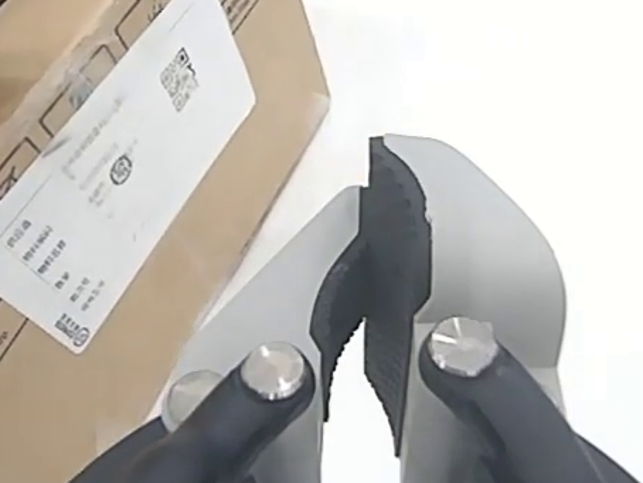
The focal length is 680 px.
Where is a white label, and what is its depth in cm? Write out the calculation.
Pixel: (78, 225)
Endpoints: (15, 307), (227, 23)
Span in pixels = √((227 − 15)² + (307 − 23)²) = 354 px
Physical span ≈ 12.5 cm
Depth = focal length × physical span / span in pixels = 680 × 12.5 / 354 = 24.0 cm
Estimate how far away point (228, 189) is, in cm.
30.3
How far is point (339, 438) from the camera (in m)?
0.292
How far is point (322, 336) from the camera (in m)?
0.099
